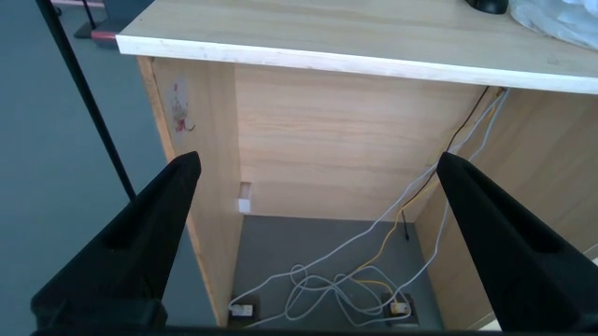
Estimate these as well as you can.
* **depth reading for the surface at (352,176):** 45.4 inches.
* **depth reading for the surface at (411,258):** 48.8 inches.
* **depth reading for the surface at (103,52):** 79.0 inches.
